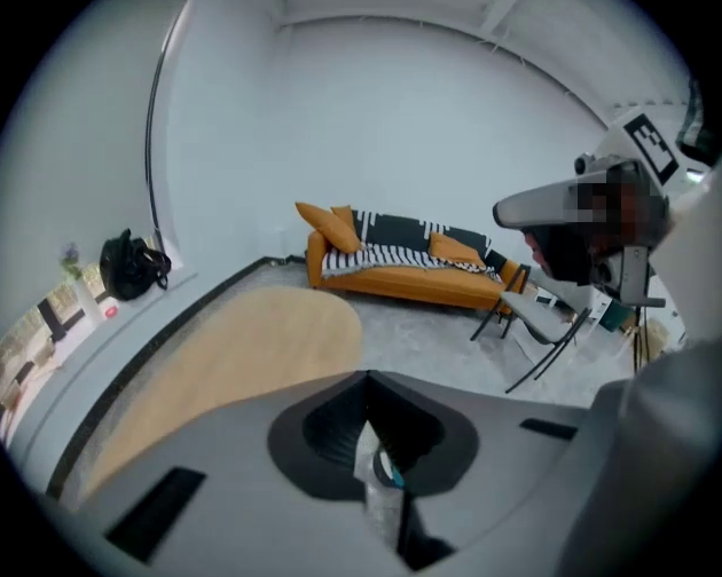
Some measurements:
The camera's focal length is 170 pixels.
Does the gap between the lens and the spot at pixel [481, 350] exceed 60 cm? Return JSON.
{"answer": true}
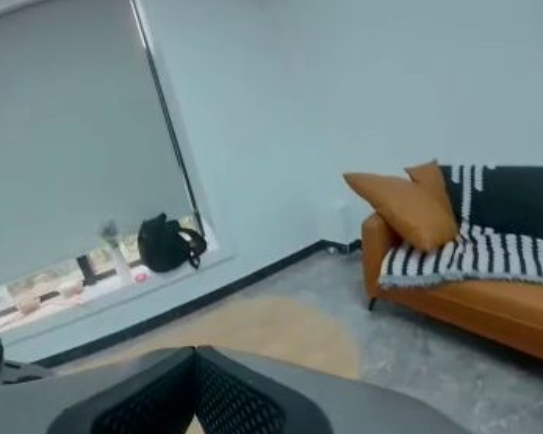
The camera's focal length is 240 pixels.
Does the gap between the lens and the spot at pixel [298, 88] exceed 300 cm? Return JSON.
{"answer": false}
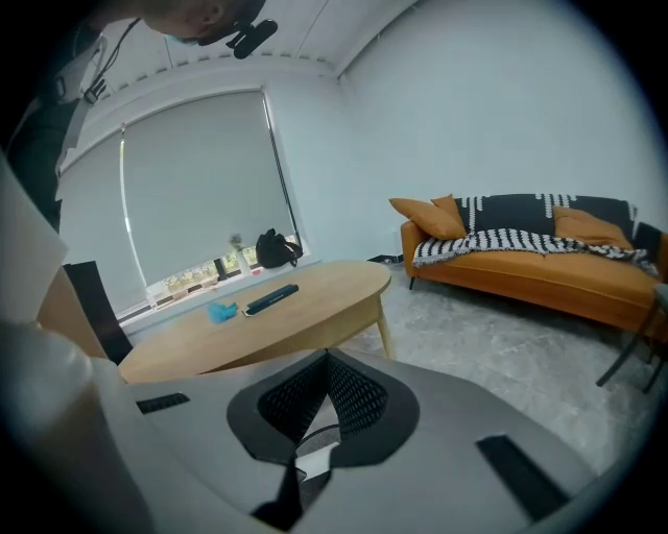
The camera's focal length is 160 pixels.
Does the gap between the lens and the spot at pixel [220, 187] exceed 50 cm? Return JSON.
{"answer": true}
